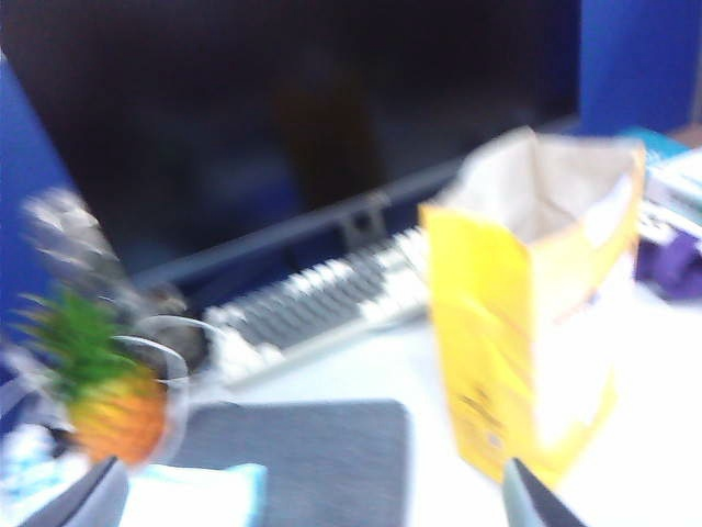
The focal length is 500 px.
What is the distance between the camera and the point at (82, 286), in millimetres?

About 589 mm.

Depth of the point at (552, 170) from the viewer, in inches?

About 16.2 in.

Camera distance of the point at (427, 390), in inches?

About 22.7 in.

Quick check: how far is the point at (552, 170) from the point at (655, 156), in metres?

About 0.501 m.

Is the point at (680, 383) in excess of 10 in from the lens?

Yes.

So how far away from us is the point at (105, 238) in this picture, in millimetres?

About 531 mm.

